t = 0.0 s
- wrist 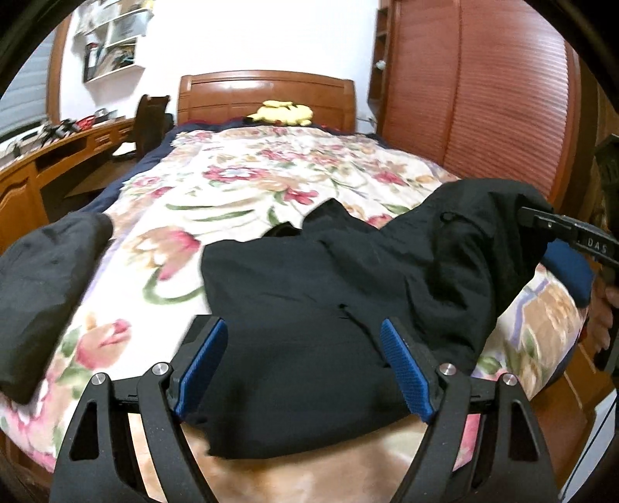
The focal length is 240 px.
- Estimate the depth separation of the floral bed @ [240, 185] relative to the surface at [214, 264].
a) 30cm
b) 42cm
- a) 30cm
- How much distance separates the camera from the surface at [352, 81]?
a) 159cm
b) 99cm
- a) 159cm
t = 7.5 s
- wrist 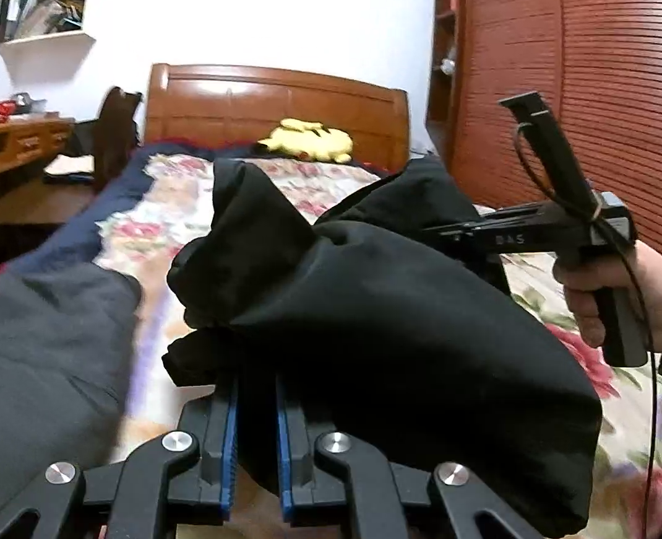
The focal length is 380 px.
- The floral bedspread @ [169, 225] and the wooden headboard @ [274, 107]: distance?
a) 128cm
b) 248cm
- a) 128cm
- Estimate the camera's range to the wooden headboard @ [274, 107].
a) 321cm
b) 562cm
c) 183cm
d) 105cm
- c) 183cm
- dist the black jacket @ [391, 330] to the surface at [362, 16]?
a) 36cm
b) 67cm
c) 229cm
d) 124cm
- c) 229cm
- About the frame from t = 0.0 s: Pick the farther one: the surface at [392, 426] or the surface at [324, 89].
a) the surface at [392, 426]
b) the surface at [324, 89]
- b) the surface at [324, 89]
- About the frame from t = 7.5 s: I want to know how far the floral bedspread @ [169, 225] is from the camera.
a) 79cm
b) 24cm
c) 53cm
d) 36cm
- a) 79cm
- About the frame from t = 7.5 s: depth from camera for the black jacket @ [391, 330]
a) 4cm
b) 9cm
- b) 9cm
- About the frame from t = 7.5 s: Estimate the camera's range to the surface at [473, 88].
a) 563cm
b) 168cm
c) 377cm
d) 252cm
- b) 168cm
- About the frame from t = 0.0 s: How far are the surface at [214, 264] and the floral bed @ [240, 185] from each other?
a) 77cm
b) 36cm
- b) 36cm
